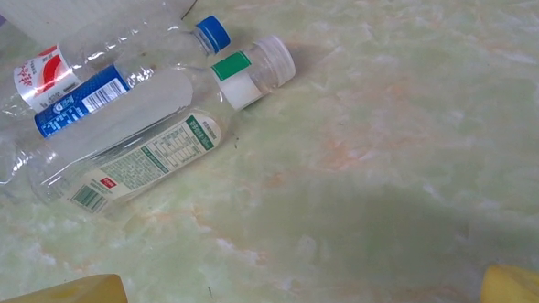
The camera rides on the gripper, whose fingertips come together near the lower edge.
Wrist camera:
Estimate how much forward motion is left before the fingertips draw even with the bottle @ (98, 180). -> The bottle @ (98, 180): 15.0 cm.
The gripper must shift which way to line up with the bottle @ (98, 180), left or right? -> It's left for the bottle @ (98, 180).
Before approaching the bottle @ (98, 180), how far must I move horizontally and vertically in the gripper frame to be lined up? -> It's 14.2 cm to the left and 5.4 cm down.
